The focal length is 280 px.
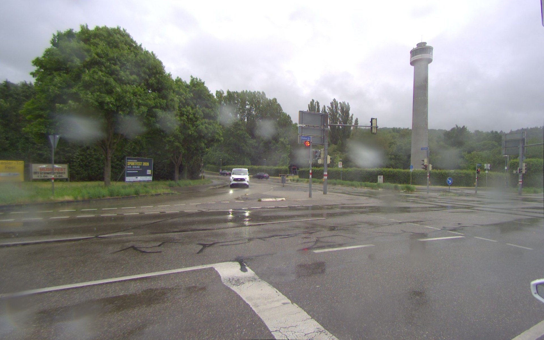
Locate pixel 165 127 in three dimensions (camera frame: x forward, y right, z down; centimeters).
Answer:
(2284, -885, -354)

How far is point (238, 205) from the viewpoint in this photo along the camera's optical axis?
1251 cm

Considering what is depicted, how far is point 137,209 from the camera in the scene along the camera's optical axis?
418 inches

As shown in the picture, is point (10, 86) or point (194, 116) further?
point (10, 86)

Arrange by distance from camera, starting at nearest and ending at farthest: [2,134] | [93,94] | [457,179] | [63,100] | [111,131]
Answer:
1. [93,94]
2. [63,100]
3. [111,131]
4. [2,134]
5. [457,179]

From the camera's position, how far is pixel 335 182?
131 ft

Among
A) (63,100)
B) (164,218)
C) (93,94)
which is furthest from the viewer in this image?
(164,218)

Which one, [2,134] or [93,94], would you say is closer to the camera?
[93,94]

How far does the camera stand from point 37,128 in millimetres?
17844

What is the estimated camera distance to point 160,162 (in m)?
41.2

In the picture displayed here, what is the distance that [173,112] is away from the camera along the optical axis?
28077mm

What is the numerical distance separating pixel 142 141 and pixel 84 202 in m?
12.7

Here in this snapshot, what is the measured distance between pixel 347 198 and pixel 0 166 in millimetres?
21586

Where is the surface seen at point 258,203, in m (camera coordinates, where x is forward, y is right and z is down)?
(13.12, -0.72, 1.41)

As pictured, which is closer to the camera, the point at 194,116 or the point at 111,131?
the point at 111,131

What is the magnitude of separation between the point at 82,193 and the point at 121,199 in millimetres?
2146

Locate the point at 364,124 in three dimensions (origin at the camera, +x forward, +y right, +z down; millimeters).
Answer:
(23081, 7466, -3799)

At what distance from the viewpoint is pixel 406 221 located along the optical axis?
8704 millimetres

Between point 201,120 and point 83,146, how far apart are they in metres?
20.1

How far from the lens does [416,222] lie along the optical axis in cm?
861

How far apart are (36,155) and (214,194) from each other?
3103cm

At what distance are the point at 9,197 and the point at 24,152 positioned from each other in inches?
1159

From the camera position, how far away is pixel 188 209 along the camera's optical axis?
11.0m
